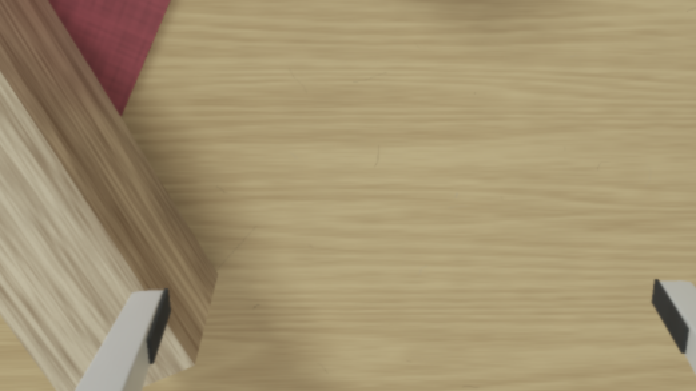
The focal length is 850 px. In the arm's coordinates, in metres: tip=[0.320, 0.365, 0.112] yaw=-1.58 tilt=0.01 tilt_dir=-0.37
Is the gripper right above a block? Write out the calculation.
Block: at (28, 174)
Going straight down, the gripper lands at: (379, 59)
Offset right in the picture ≈ -0.101 m
Offset up in the picture ≈ -0.015 m
Picture right, in the arm's axes = (cos(yaw), sin(yaw)) = (cos(-1.58), sin(-1.58)) = (-0.009, -1.000)
Picture up, in the arm's axes = (-sin(yaw), cos(yaw)) = (1.000, -0.009)
Move = offset right × picture right + offset up × picture up = -0.101 × (-0.009, -1.000) + (-0.015) × (1.000, -0.009) = (-0.014, 0.101) m
New position = tip + move = (0.320, 0.365) + (-0.014, 0.101) = (0.306, 0.466) m
Distance to move = √((-0.014)² + 0.101²) = 0.102 m
Lined up (within 0.02 m)? 0.102 ≥ 0.02, so no
